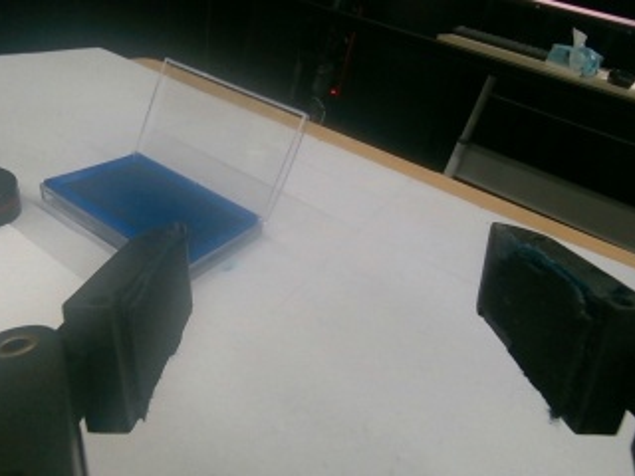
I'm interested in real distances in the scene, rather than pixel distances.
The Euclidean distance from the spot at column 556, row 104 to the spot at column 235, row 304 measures 5.2 ft.
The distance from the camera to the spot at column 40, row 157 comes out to 1.1 ft.
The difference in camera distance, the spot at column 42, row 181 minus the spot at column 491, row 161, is -4.5 ft.
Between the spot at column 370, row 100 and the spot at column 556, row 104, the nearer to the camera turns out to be the spot at column 556, row 104.
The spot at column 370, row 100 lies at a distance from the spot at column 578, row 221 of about 3.1 ft.
